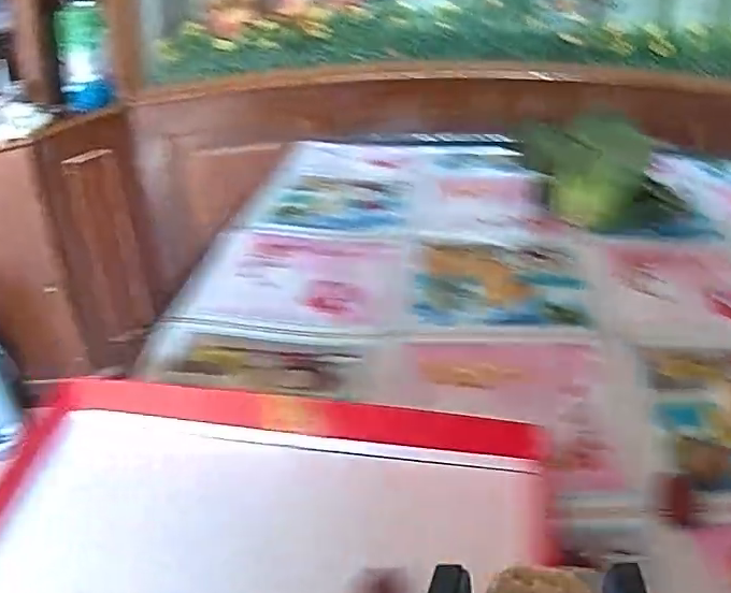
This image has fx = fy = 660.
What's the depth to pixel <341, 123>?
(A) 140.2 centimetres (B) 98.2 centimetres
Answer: (A) 140.2 centimetres
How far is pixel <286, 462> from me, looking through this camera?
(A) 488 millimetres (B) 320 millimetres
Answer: (B) 320 millimetres
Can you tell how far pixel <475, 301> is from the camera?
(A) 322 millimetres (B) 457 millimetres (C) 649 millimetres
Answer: (B) 457 millimetres
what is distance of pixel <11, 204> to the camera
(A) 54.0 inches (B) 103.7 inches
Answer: (A) 54.0 inches
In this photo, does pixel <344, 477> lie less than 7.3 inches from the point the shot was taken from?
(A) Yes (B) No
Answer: (B) No
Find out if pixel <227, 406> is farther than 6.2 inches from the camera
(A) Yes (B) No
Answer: (A) Yes
